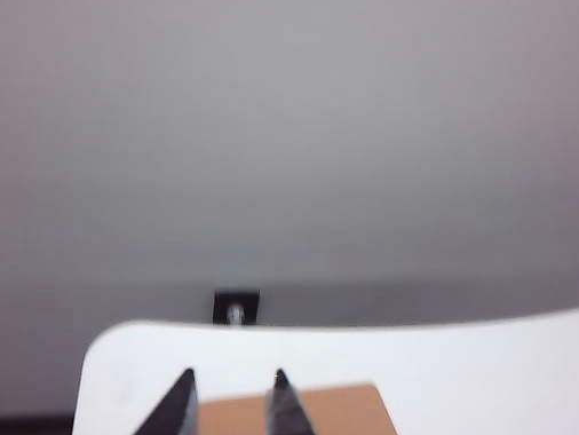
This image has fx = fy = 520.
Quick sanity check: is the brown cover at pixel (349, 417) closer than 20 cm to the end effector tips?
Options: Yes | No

No

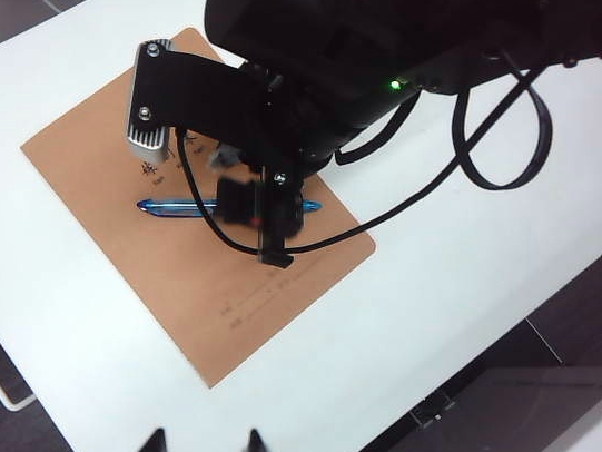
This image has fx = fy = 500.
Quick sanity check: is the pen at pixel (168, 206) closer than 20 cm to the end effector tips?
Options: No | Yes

No

